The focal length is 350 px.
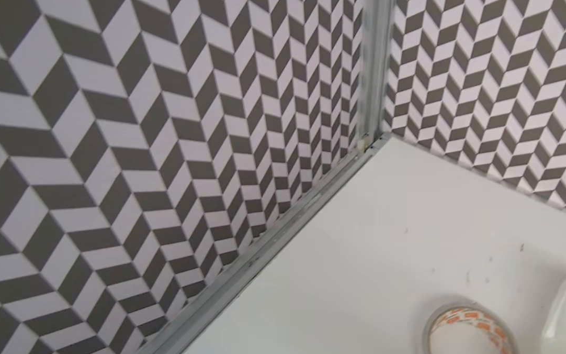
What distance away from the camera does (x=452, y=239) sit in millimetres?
395

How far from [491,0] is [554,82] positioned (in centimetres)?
12.1

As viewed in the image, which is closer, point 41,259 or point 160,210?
point 41,259

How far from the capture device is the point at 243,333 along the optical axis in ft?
1.115

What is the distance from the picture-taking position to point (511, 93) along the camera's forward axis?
422 millimetres

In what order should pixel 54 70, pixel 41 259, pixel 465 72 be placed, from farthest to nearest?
pixel 465 72 → pixel 41 259 → pixel 54 70

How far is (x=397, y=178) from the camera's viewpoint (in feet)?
1.610

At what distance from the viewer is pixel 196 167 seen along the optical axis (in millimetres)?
364

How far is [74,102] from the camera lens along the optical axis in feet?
0.904

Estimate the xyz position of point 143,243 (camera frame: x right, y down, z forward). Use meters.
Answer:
(-0.113, 0.057, 0.348)

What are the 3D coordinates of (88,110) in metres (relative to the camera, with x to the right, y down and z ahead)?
(-0.116, -0.036, 0.283)

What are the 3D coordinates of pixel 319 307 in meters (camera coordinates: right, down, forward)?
(0.037, 0.124, 0.349)

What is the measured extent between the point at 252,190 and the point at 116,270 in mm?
152

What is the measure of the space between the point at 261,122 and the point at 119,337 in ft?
0.773

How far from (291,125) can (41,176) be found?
0.245m

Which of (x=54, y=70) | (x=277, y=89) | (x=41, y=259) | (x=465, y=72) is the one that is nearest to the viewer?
(x=54, y=70)

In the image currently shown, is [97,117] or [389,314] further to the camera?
[389,314]

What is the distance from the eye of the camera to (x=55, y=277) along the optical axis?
30.5cm

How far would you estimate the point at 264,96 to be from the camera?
402mm

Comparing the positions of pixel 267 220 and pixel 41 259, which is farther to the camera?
pixel 267 220

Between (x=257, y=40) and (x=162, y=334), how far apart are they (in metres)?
0.285

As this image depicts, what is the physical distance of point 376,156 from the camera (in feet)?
1.759

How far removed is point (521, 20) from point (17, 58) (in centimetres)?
45.2
